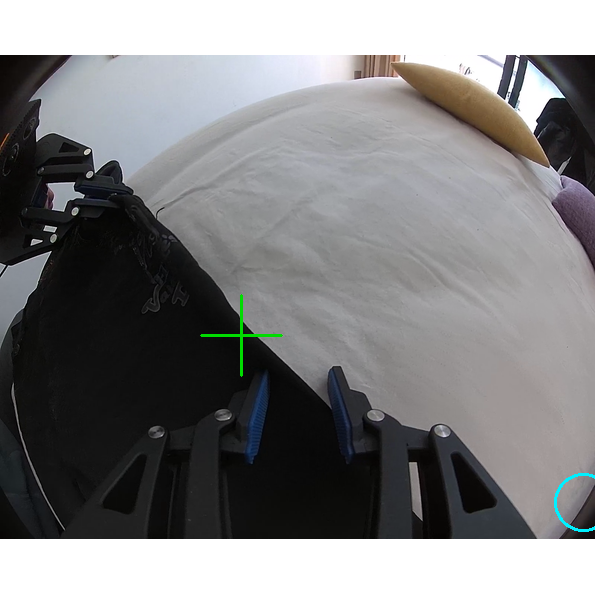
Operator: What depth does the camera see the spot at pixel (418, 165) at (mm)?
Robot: 191 mm.
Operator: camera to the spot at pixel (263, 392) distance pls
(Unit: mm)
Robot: 98 mm.
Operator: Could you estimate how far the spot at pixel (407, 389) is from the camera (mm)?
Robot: 124 mm.
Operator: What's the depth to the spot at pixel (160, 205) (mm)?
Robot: 199 mm.
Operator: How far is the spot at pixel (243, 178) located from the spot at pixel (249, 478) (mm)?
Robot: 247 mm.
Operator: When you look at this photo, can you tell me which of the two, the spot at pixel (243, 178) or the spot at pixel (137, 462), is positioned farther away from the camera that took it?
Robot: The spot at pixel (243, 178).
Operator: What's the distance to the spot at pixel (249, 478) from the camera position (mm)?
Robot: 109 mm.
